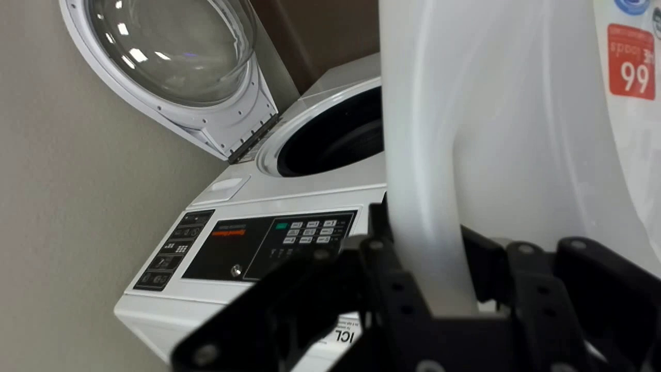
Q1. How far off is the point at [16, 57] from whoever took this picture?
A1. Around 70.1 centimeters.

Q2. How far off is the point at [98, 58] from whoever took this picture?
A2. Around 77.7 centimeters.

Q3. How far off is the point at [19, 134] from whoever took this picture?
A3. Around 69.7 centimeters.

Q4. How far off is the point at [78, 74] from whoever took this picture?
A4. Around 77.7 centimeters.

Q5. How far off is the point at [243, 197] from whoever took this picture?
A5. Around 77.1 centimeters.

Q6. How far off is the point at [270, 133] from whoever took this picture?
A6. Around 106.6 centimeters.

